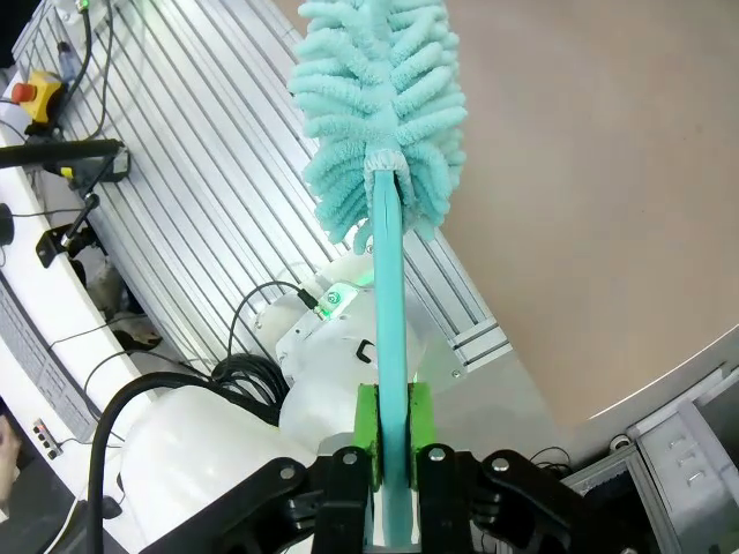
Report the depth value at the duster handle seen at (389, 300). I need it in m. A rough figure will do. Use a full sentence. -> The duster handle seen at (389, 300) is at a depth of 0.13 metres.
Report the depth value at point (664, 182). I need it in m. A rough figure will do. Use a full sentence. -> Point (664, 182) is at a depth of 0.31 metres.
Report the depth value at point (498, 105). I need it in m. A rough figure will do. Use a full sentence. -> Point (498, 105) is at a depth of 0.34 metres.
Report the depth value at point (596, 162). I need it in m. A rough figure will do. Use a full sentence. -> Point (596, 162) is at a depth of 0.32 metres.
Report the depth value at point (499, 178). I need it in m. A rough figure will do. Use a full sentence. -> Point (499, 178) is at a depth of 0.36 metres.
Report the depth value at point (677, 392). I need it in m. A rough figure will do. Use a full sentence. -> Point (677, 392) is at a depth of 1.22 metres.
